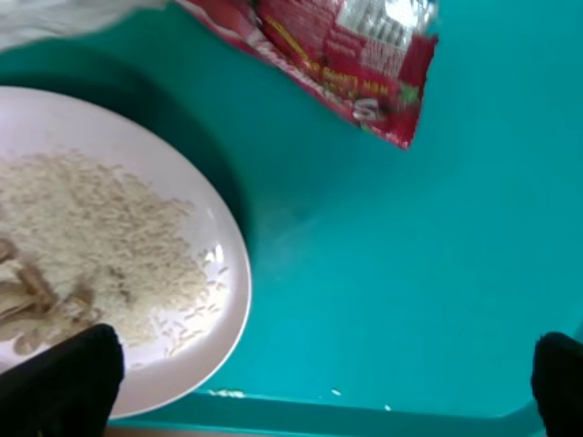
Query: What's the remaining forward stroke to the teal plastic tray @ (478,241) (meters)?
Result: Around 0.139m to go.
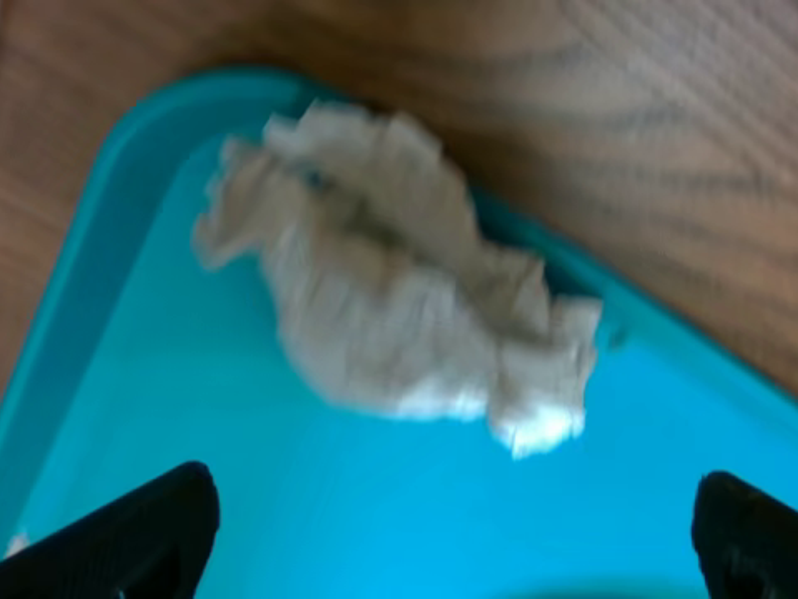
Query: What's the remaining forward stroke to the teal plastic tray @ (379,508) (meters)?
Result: Around 0.083m to go.
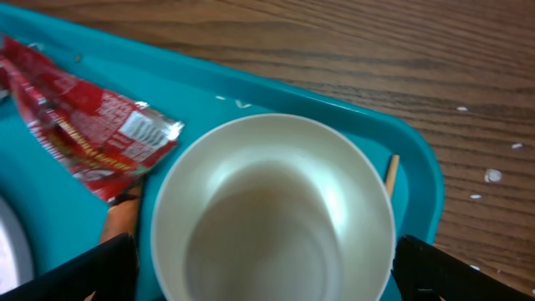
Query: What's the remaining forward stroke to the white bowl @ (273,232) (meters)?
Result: Around 0.059m to go.
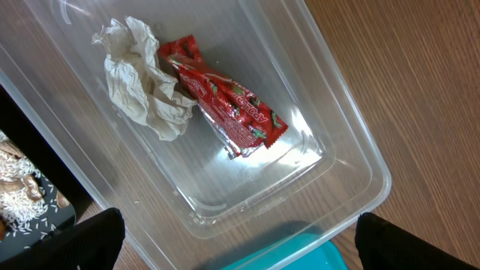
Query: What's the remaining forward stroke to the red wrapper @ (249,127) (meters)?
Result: Around 0.135m to go.
